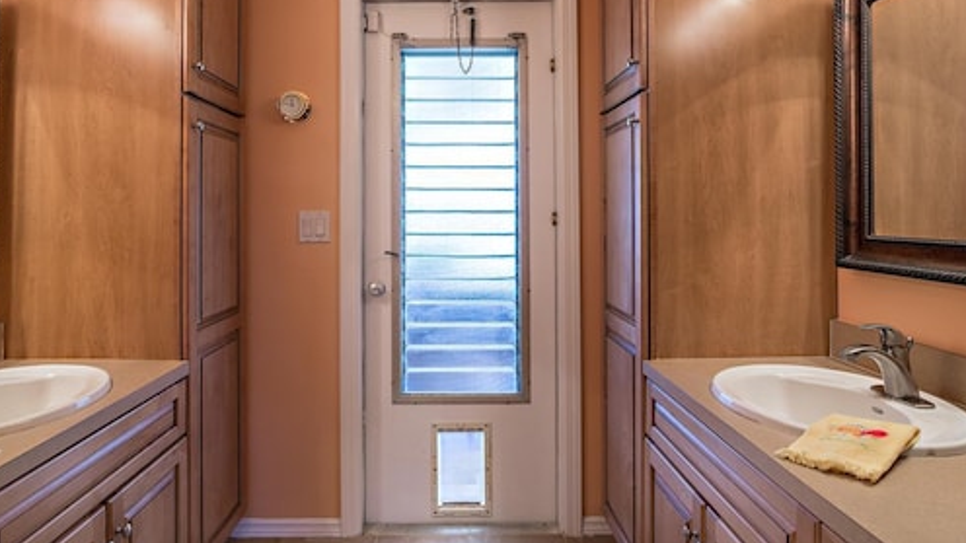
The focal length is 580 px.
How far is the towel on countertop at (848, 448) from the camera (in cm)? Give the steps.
Edges: (777, 455), (919, 433)
Physical size ≈ 24.5 cm
Size in the image = √((919 - 777)² + (455 - 433)²) = 144 px
Depth = focal length · physical size / size in the image = 580 · 24.5 / 144 = 98.7 cm
